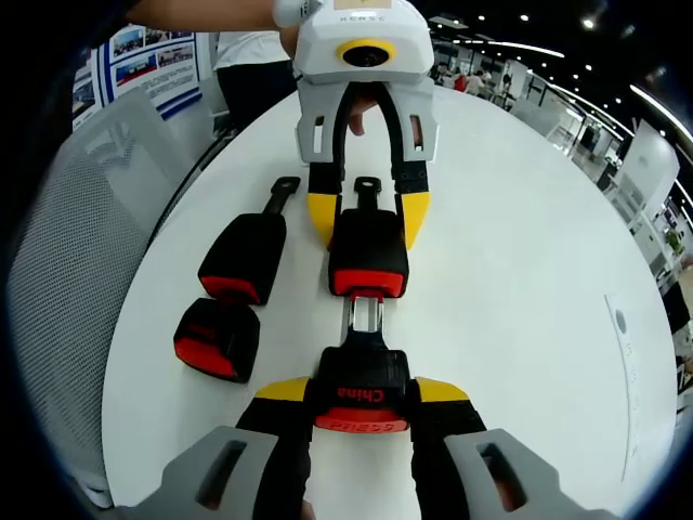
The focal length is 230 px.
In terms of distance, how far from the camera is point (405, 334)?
0.15 meters

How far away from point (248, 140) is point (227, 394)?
15.39 inches

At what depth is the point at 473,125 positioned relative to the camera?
490 millimetres

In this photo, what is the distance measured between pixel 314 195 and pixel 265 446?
156mm

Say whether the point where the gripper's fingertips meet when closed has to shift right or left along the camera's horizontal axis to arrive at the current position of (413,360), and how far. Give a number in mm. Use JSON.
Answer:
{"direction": "right", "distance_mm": 34}

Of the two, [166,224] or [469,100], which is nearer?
[166,224]

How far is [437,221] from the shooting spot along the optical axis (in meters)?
0.22

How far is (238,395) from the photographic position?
0.380 ft

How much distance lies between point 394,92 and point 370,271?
0.13m

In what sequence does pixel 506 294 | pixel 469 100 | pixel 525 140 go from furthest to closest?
pixel 469 100
pixel 525 140
pixel 506 294

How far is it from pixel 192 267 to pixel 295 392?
15.7 centimetres

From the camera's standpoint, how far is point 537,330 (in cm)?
14.9

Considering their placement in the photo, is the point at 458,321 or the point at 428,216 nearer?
the point at 458,321

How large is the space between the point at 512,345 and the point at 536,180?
388mm

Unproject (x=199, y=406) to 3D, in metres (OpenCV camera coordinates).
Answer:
(-0.103, 0.092, 0.106)

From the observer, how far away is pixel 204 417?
0.10 meters

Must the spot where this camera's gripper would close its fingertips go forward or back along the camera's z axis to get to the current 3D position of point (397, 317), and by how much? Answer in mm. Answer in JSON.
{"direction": "forward", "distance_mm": 30}

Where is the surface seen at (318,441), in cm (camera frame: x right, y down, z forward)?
(-2.1, 10.1, 10.5)

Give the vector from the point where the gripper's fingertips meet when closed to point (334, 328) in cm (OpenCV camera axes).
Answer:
(-1.7, -2.2, 2.3)

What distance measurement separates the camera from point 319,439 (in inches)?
4.15

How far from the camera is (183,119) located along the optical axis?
105.3cm

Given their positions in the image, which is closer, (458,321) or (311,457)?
(311,457)

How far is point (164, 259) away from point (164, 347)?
9.6 cm

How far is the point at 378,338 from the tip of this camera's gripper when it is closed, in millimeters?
23

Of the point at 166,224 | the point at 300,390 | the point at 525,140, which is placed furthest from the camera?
the point at 525,140

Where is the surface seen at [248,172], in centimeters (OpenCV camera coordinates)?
(-13.9, -12.6, 26.0)

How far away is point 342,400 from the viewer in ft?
0.32
